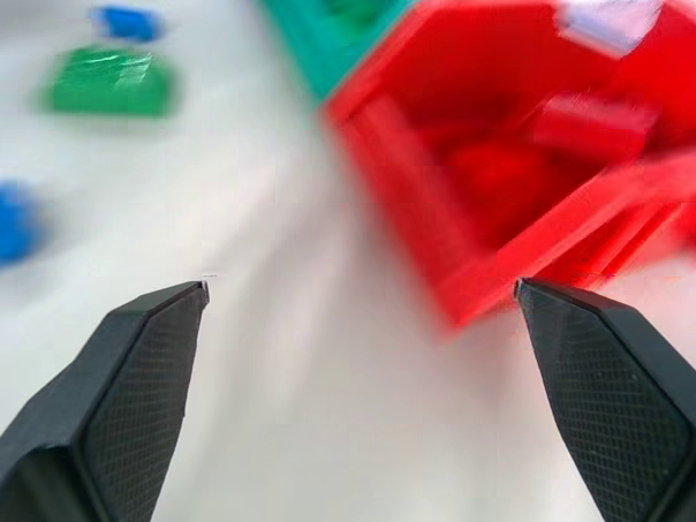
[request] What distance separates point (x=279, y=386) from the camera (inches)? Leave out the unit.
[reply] 6.3
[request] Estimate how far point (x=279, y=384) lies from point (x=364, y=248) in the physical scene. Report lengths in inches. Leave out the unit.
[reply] 2.8
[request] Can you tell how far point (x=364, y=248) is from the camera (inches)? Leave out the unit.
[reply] 8.0
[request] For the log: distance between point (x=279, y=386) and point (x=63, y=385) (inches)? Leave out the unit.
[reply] 4.1
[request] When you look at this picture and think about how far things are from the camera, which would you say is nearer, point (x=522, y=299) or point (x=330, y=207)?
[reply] point (x=522, y=299)
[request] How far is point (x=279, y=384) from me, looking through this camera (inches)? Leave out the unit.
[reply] 6.3
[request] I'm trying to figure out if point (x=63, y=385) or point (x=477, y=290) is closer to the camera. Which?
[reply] point (x=63, y=385)
